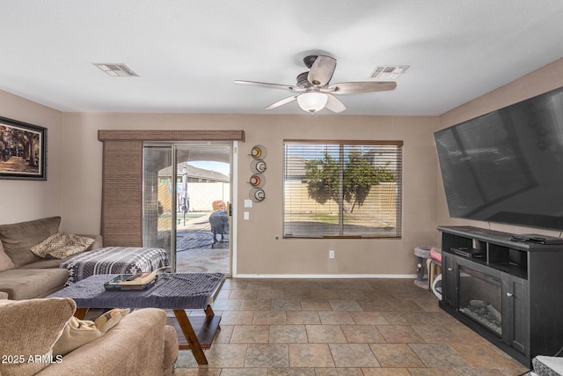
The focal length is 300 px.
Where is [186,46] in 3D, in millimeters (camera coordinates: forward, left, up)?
(2469, 796, 1181)

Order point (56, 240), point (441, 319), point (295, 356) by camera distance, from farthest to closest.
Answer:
point (56, 240)
point (441, 319)
point (295, 356)

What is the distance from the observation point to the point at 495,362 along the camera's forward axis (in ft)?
7.83

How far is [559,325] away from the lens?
2.30 m

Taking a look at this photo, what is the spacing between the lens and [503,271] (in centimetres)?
259

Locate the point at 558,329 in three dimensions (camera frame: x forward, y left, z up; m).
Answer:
(2.30, -2.15, -1.10)

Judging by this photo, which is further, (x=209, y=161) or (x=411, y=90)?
(x=209, y=161)

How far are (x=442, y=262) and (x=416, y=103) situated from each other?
2.08m

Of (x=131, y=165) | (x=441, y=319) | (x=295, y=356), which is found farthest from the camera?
(x=131, y=165)

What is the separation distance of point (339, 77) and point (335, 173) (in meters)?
1.78

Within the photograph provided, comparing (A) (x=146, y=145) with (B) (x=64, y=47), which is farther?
(A) (x=146, y=145)

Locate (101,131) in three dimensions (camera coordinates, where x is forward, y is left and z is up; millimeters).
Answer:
(4480, 2722, 852)

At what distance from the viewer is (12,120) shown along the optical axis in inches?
147

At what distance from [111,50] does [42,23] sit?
49 cm

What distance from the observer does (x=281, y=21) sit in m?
2.10

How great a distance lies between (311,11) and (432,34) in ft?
3.23

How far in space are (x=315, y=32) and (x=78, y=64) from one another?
2.30 metres

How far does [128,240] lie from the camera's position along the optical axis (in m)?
4.52

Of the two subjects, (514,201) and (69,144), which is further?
(69,144)

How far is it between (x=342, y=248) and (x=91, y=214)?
3925 millimetres

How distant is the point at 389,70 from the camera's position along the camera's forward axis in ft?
9.64

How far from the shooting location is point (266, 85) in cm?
252

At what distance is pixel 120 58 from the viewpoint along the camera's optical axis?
271 centimetres
